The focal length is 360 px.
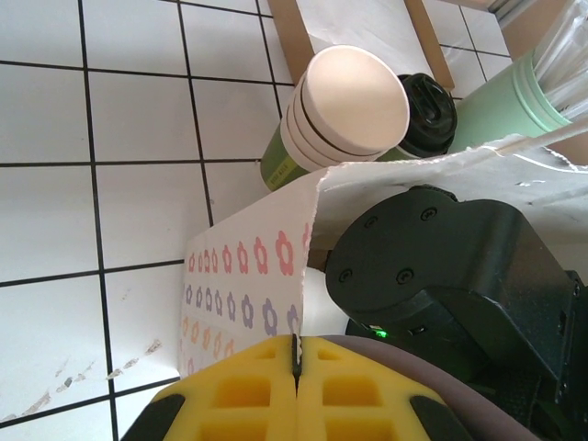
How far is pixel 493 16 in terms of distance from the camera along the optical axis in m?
0.686

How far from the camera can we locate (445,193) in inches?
5.40

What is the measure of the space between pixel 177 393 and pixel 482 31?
790 mm

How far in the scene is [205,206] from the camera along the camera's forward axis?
360 mm

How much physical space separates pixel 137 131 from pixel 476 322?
1.120 ft

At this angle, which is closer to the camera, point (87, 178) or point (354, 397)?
point (354, 397)

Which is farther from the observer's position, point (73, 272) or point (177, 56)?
point (177, 56)

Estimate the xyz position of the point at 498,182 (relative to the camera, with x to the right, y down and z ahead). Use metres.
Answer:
(0.083, -0.016, 0.145)

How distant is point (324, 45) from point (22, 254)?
379 millimetres

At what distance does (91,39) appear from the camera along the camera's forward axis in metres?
0.362

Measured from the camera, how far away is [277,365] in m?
0.075

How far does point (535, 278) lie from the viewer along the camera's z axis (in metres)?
0.118

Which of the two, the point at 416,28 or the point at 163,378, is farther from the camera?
the point at 416,28

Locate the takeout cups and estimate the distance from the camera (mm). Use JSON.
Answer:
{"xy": [345, 106], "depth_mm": 263}

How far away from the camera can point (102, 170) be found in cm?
33.1

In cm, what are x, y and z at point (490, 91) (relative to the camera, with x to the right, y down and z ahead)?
(23.4, -15.5, 42.6)

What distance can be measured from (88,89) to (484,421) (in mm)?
399

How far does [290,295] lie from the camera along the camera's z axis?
0.105 metres
